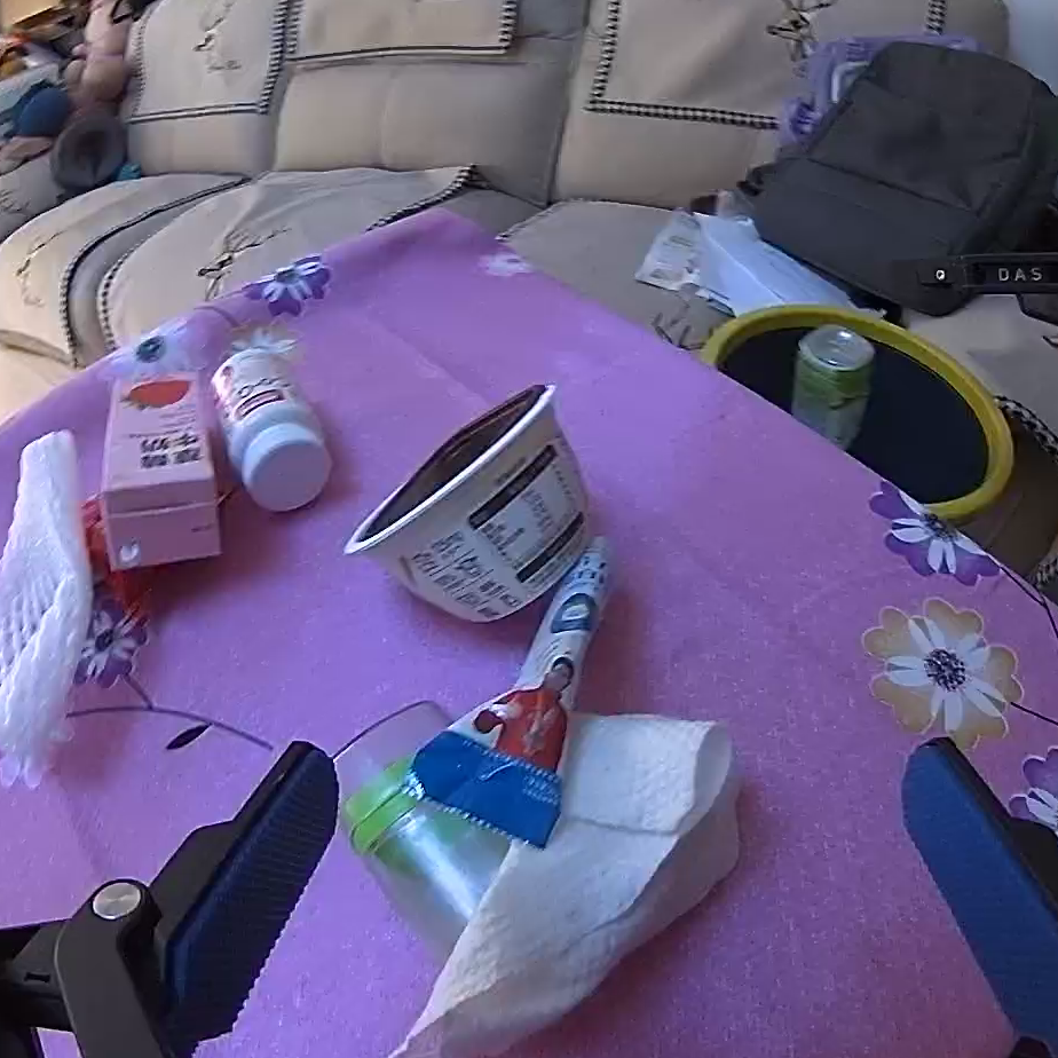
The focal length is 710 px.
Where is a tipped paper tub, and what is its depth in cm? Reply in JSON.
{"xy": [481, 514], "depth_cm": 22.1}
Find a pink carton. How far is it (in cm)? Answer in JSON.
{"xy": [160, 468], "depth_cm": 24.2}
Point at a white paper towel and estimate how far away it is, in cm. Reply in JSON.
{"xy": [607, 892], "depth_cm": 16.4}
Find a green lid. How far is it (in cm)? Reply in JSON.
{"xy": [379, 808], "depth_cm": 18.4}
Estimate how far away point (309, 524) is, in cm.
30.5
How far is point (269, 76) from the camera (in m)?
1.244
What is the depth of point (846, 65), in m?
0.855
